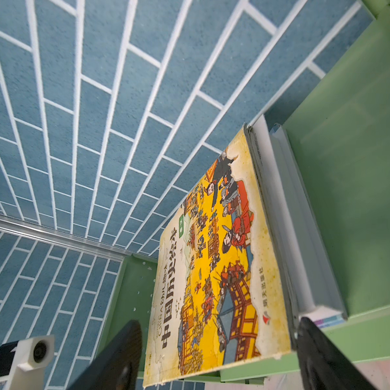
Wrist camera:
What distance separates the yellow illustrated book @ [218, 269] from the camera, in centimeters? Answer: about 18.9 centimeters
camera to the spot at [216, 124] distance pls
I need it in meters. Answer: about 0.297 meters
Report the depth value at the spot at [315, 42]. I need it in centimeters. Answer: about 20.4 centimeters
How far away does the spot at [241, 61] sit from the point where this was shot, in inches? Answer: about 9.0 inches
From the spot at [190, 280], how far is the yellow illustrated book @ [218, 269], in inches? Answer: about 2.2 inches
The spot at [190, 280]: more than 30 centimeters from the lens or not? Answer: no
